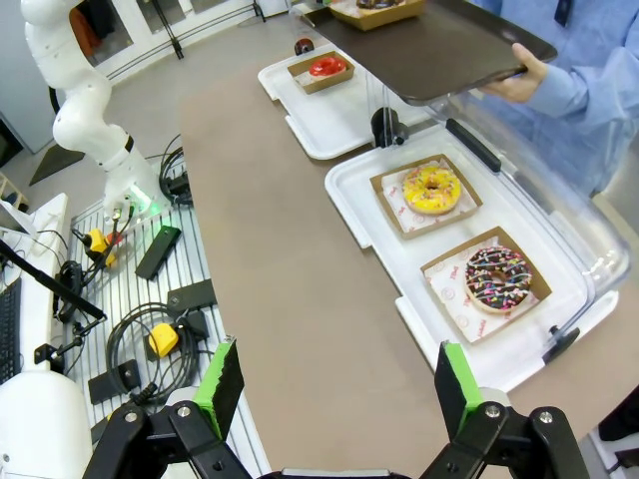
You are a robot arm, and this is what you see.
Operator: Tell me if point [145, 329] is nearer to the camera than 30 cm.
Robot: no
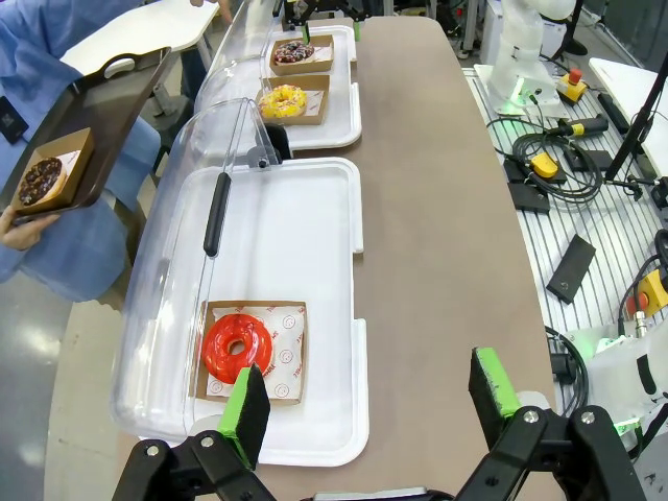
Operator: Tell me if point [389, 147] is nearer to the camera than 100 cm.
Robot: yes
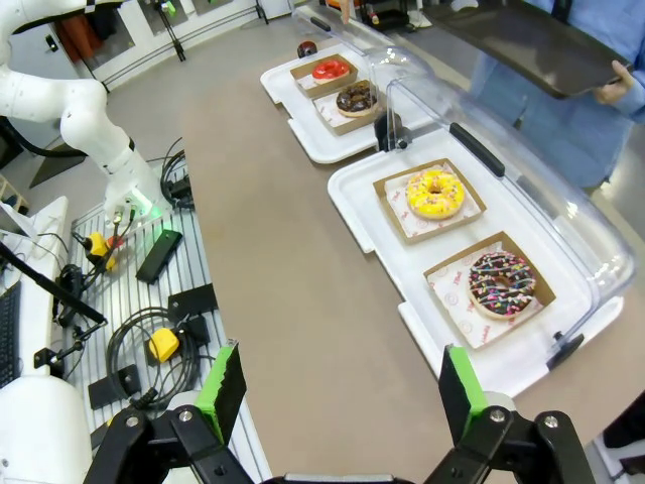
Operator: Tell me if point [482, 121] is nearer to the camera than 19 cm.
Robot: no
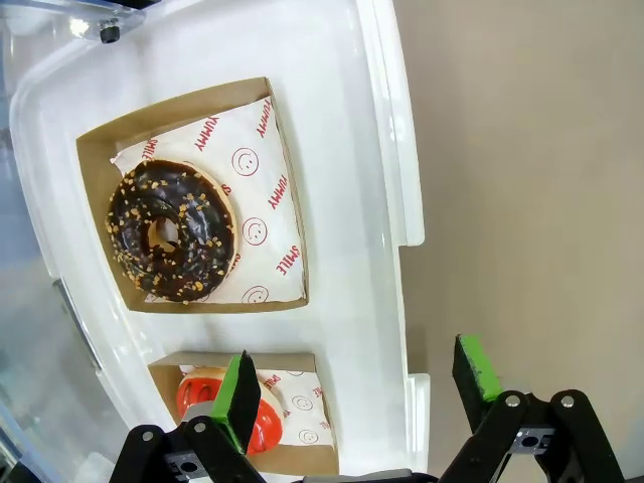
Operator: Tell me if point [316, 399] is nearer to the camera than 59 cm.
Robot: yes
